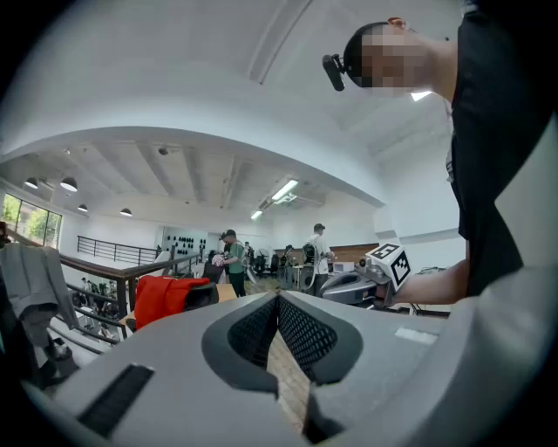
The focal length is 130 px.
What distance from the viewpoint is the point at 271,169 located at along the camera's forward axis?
11.802 feet

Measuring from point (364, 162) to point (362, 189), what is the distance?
28.79 inches

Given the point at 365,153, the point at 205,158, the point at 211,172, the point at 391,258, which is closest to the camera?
the point at 391,258

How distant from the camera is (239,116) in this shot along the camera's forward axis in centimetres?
111.7

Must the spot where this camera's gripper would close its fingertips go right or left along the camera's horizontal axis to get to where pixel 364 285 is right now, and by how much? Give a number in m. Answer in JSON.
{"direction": "right", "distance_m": 0.160}

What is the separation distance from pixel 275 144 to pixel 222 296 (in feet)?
5.613

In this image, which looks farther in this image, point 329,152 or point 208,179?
point 208,179

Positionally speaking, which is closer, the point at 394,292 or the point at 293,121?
the point at 394,292

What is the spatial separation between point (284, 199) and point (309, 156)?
2.541 metres

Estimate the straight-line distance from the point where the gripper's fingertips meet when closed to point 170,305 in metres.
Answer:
0.484

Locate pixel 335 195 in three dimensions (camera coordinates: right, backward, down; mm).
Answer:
(1752, -3776, -925)

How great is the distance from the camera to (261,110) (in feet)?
4.138

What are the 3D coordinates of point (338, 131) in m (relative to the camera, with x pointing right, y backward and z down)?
(1.083, -1.933, -1.666)

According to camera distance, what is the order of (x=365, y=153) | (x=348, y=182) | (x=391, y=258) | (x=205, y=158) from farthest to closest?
1. (x=205, y=158)
2. (x=365, y=153)
3. (x=348, y=182)
4. (x=391, y=258)

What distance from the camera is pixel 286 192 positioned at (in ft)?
11.899

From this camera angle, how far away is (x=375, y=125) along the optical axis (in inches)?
68.89

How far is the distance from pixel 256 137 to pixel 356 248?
309.5 centimetres

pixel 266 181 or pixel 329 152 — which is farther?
pixel 266 181

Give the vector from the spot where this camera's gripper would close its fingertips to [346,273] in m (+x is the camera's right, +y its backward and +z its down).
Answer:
(0.156, -0.173, 0.060)

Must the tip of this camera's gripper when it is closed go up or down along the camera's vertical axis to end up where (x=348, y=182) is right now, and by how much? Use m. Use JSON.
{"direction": "up", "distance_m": 0.669}

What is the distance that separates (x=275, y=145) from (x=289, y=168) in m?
0.324

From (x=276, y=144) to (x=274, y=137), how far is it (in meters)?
0.095

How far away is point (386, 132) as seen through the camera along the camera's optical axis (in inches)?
70.40

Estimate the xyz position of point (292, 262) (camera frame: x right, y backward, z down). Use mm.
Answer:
(612, -5215, 1478)

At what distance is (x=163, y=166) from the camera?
3.336 metres

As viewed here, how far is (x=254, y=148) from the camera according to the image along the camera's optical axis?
1.156 meters

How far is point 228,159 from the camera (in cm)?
325.5
